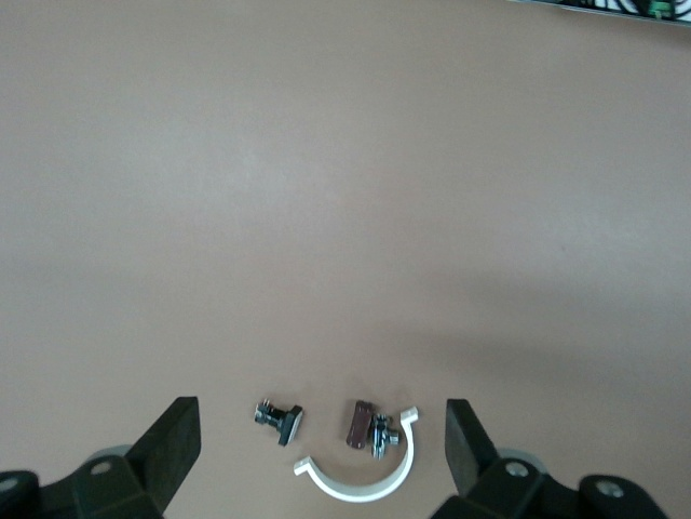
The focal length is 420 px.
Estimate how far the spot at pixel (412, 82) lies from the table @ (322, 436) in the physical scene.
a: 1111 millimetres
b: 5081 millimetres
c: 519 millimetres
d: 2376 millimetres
c: 519 millimetres

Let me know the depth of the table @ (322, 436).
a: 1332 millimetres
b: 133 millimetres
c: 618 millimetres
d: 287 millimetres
c: 618 millimetres

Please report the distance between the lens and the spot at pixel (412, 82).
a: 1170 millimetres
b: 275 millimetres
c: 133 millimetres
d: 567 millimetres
d: 567 millimetres

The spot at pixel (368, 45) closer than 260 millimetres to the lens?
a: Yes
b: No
b: No

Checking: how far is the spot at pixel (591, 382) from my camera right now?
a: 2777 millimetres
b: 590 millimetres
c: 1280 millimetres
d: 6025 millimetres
b: 590 millimetres

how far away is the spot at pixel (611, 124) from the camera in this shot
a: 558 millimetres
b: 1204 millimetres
a: 558 millimetres

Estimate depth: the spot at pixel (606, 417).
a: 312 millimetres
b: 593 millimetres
b: 593 millimetres

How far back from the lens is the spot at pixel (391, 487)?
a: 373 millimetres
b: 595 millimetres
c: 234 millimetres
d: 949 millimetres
b: 595 millimetres

